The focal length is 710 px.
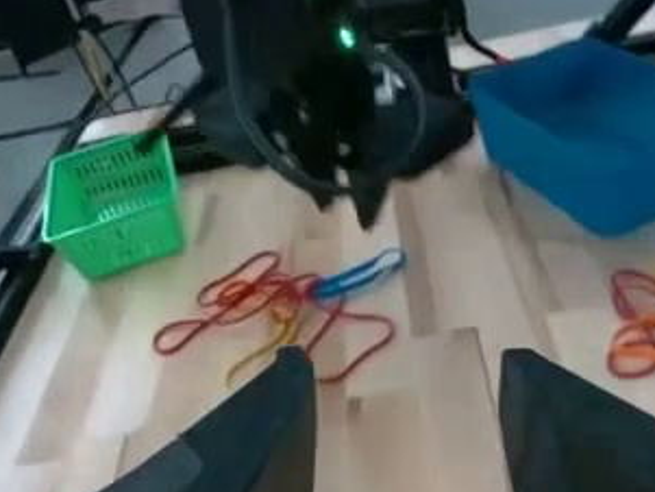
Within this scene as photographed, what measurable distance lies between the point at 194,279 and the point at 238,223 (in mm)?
75

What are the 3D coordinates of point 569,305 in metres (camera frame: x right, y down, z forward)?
(0.156, 0.039, 0.451)

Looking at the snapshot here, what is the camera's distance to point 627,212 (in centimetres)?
48.2

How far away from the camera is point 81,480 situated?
0.429 meters

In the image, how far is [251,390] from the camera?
0.090 m

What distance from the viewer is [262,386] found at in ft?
0.301

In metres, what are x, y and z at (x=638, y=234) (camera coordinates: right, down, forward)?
(0.220, -0.008, 0.492)

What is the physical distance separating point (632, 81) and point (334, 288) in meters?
0.304

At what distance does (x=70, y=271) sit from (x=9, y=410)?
15.5 cm

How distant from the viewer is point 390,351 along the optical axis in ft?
1.495

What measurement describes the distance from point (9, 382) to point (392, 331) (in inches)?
11.13

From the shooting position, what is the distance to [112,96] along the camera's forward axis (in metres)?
1.102

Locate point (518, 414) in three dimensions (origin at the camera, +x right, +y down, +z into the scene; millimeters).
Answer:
(26, 23, 95)

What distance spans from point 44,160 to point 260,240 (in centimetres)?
253.9

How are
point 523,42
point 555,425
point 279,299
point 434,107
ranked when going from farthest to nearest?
point 523,42 → point 279,299 → point 434,107 → point 555,425

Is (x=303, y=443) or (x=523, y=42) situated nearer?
(x=303, y=443)

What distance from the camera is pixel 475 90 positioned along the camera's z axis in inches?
22.64

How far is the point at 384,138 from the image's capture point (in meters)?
0.375

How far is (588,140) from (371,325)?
268mm

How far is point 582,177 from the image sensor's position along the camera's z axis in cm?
48.0

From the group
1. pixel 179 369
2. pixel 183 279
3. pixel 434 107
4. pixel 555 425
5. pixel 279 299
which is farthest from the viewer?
pixel 183 279

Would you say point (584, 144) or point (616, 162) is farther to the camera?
point (584, 144)
